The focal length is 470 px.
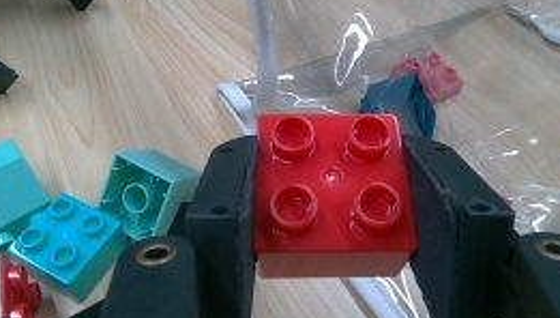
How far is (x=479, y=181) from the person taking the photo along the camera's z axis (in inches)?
3.19

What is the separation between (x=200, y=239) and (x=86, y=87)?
0.754 feet

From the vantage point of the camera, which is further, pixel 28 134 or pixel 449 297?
pixel 28 134

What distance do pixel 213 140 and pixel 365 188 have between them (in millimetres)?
171

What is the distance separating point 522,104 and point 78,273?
0.861ft

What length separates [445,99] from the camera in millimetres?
283

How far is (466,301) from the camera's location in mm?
76

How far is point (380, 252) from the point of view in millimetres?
90

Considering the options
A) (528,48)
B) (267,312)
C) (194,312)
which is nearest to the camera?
(194,312)

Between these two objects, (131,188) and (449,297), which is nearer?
(449,297)

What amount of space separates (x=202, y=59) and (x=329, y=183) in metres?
0.217

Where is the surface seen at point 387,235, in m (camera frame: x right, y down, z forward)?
(0.021, 0.015, 0.091)

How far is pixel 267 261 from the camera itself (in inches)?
3.66

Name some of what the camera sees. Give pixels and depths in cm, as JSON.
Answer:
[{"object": "red four-stud brick", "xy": [331, 196], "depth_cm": 9.5}]

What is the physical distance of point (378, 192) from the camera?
92mm

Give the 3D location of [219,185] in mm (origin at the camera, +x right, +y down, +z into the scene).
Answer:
(-10, 5, 82)

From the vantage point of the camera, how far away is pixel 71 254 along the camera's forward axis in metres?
0.186

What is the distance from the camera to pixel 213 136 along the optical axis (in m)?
0.255
